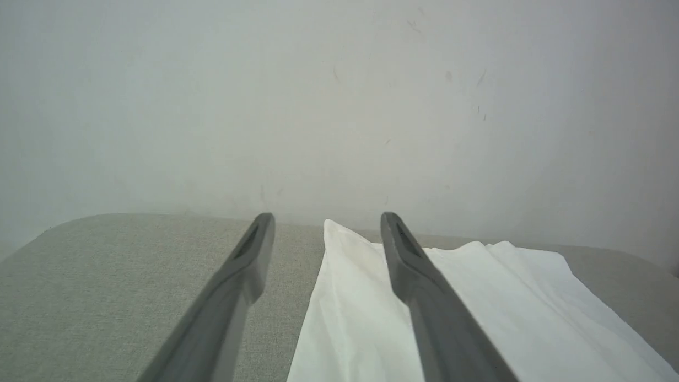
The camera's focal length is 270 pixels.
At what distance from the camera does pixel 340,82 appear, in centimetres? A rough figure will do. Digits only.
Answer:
52
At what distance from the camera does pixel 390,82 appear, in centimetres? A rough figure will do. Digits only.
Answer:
52
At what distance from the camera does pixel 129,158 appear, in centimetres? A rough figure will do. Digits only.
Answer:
53
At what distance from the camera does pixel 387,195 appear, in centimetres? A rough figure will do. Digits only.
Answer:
61
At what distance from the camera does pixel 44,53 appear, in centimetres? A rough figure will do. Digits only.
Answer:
44
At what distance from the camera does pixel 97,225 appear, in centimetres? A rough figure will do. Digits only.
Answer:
38
